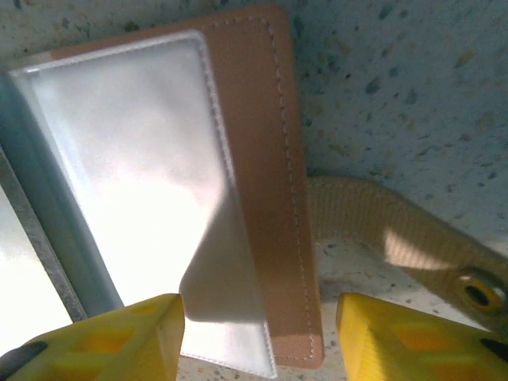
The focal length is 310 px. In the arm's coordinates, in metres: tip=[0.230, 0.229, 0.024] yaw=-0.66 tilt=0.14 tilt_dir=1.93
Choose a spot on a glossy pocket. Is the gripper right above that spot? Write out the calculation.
Glossy pocket: pixel (135, 159)
Going straight down, the gripper lands at: (260, 306)
Offset right in the picture ≈ -0.035 m
Offset up in the picture ≈ 0.044 m
Picture right, in the arm's axes = (cos(yaw), sin(yaw)) = (cos(-0.66), sin(-0.66)) = (0.790, -0.613)
Picture up, in the arm's axes = (-sin(yaw), cos(yaw)) = (0.613, 0.790)
Move = offset right × picture right + offset up × picture up = -0.035 × (0.790, -0.613) + 0.044 × (0.613, 0.790) = (-0.001, 0.056) m
Goal = tip + move = (0.230, 0.229) + (-0.001, 0.056) = (0.229, 0.285) m
Length of the move = √((-0.001)² + 0.056²) = 0.056 m
Lined up (within 0.02 m)? 0.056 ≥ 0.02, so no
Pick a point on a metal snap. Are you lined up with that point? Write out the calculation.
Metal snap: pixel (476, 290)
Going straight down, the gripper lands at: (260, 306)
Offset right in the picture ≈ 0.056 m
Offset up in the picture ≈ 0.013 m
Picture right, in the arm's axes = (cos(yaw), sin(yaw)) = (cos(-0.66), sin(-0.66)) = (0.790, -0.613)
Picture up, in the arm's axes = (-sin(yaw), cos(yaw)) = (0.613, 0.790)
Move = offset right × picture right + offset up × picture up = 0.056 × (0.790, -0.613) + 0.013 × (0.613, 0.790) = (0.052, -0.024) m
Goal = tip + move = (0.230, 0.229) + (0.052, -0.024) = (0.282, 0.205) m
Length of the move = √(0.052² + (-0.024)²) = 0.057 m
Lined up (within 0.02 m)? 0.057 ≥ 0.02, so no
